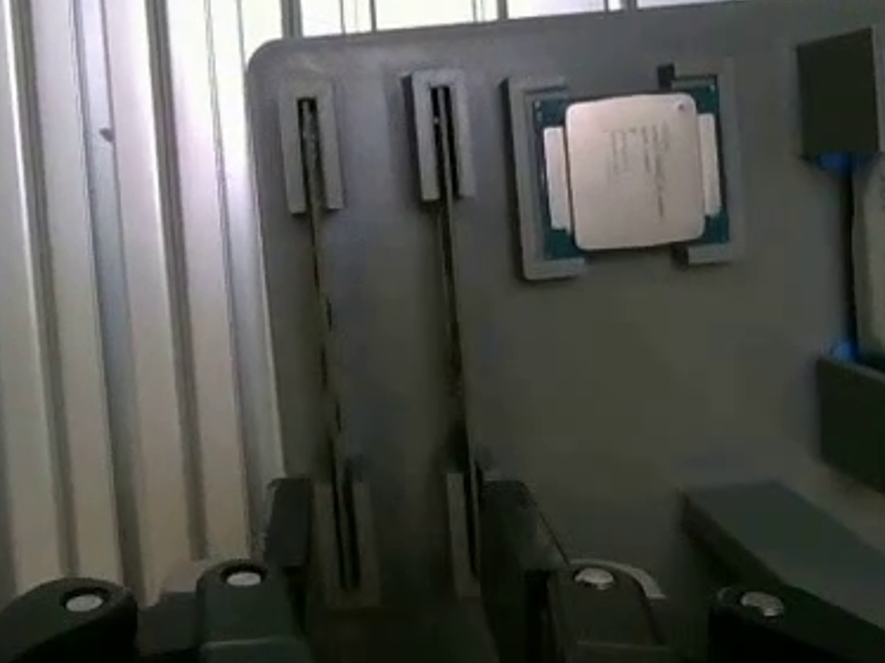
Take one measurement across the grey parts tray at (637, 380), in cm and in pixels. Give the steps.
Actual size: about 17.2 cm
Edge pixels: (274, 321), (848, 294)
Apparent size = sqrt((848 - 274)^2 + (321 - 294)^2) = 575 px
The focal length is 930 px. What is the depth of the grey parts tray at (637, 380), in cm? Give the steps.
Distance from the camera = focal length * actual size / apparent size = 930 * 17.2 / 575 = 27.8 cm
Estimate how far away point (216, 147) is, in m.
0.283
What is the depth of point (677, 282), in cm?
27.6
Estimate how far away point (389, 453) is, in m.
0.275
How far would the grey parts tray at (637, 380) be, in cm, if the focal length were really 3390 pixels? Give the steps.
Distance from the camera = focal length * actual size / apparent size = 3390 * 17.2 / 575 = 101.4 cm
